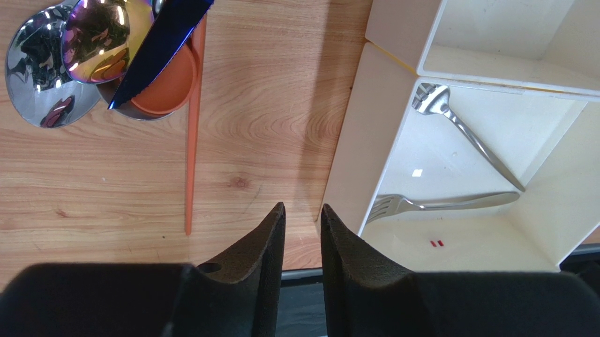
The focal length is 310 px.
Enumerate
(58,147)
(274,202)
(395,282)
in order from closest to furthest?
1. (395,282)
2. (58,147)
3. (274,202)

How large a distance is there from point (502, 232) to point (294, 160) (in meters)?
0.24

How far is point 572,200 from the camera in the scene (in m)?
0.27

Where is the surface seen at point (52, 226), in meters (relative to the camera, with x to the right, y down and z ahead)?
(-0.191, 0.042, 0.228)

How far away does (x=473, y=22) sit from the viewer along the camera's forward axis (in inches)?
7.84

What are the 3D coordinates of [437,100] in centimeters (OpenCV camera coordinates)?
(9.7, -5.2, 22.1)

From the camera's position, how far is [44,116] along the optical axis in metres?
0.16

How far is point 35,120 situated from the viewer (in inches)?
6.20

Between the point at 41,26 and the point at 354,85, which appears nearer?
the point at 41,26

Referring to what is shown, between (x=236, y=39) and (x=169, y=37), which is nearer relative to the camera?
(x=169, y=37)

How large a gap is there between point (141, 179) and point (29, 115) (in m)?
0.08

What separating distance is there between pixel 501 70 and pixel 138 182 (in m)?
0.25

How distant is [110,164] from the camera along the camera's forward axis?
209 mm

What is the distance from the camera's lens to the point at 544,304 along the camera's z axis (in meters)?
0.03

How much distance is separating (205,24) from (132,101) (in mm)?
60

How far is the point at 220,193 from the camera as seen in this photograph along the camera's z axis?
24.3 centimetres

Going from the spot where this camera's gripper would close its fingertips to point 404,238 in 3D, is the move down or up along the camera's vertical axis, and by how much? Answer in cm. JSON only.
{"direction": "down", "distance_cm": 4.4}

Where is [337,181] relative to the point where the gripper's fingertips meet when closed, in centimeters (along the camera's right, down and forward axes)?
(2.6, -1.1, 8.7)

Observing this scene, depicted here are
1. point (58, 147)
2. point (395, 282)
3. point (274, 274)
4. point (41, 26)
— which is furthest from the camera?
point (58, 147)

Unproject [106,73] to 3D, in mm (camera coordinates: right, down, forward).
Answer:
(-102, -51, 155)

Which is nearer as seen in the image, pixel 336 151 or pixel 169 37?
pixel 169 37

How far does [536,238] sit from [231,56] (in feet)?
1.10

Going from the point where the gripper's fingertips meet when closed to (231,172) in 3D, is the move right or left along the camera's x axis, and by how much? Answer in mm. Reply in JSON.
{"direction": "left", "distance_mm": 55}

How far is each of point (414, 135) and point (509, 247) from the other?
0.17 metres

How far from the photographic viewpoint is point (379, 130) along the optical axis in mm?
170

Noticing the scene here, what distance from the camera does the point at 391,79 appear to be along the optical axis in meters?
0.16

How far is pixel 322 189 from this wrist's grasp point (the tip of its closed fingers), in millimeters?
116
